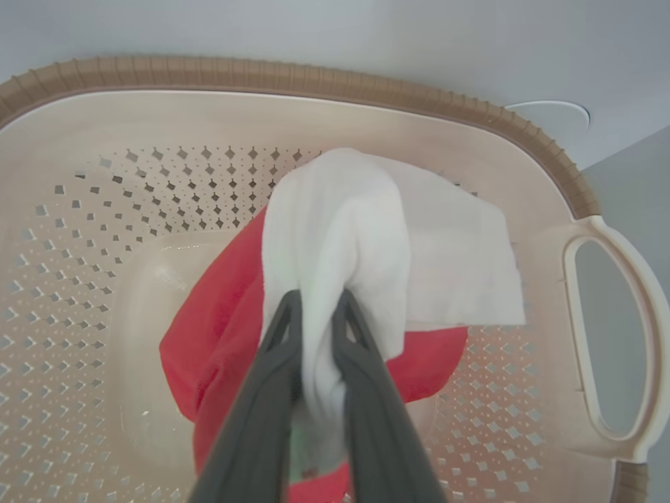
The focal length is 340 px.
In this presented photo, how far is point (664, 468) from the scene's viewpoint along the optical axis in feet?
1.160

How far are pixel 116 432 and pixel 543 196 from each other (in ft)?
0.964

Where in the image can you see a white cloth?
(359, 224)

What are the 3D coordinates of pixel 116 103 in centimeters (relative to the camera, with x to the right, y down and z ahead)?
(-10.5, -7.1, 15.9)

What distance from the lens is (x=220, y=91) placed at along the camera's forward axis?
0.166 m

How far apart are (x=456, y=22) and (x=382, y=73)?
0.133 feet

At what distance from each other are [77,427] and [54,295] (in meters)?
0.087

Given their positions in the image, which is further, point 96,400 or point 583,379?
point 96,400

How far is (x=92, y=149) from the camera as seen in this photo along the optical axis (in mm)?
178

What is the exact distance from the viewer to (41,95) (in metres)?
0.146

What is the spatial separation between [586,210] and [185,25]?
0.197 meters

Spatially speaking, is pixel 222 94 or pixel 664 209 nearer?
pixel 222 94

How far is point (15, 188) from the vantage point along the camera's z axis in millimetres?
172

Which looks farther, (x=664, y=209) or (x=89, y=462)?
(x=664, y=209)

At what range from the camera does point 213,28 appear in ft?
0.473

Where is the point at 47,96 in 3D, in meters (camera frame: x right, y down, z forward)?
(-0.130, -0.071, 0.147)

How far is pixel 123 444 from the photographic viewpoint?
21.1cm

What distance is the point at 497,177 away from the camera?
191mm
